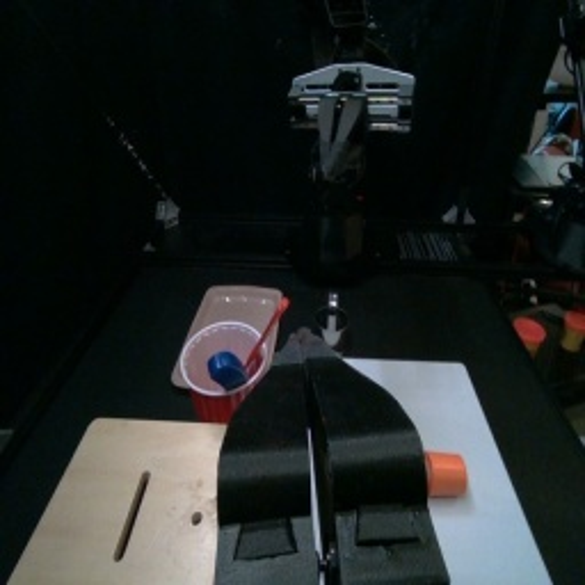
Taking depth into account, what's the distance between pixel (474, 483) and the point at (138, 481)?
Roughly 14.9 inches
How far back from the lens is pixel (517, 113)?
Roughly 33.5 inches
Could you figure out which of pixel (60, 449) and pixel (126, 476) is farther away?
Pixel (60, 449)
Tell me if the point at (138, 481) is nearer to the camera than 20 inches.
Yep
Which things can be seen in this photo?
In view are a black gripper, a red cup holding a blue item and a red-handled item, a pale tray, a small metallic item, a wooden board, a white board, an orange cylindrical object and another robot arm.
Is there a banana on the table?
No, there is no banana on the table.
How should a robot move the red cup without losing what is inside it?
It should grip the cup gently by its sides and keep it upright while moving it.
